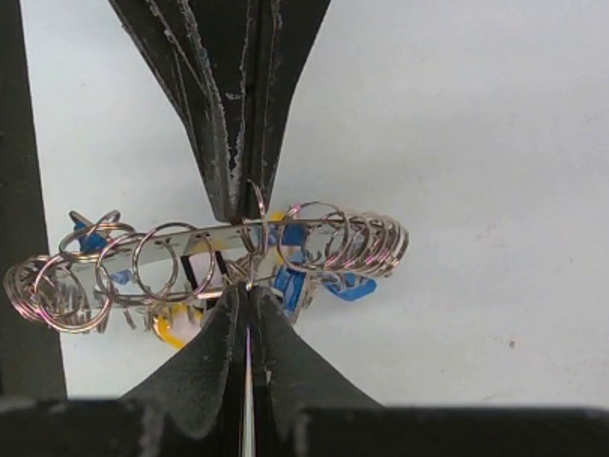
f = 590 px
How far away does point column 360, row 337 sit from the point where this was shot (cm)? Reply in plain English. The camera is separated from point column 360, row 337 by 33 cm.
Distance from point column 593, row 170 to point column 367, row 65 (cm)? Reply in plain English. The 3D distance between point column 367, row 65 and point column 593, row 170 comes to 16 cm.
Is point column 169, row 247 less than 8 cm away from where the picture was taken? No.
